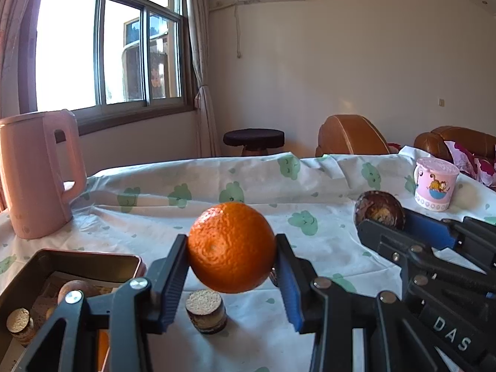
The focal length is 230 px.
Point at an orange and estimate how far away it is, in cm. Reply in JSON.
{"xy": [232, 247], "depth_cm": 9.6}
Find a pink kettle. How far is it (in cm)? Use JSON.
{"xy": [38, 200], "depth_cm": 28.6}
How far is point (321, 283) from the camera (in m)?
0.075
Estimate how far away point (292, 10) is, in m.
1.914
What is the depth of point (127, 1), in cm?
120.9
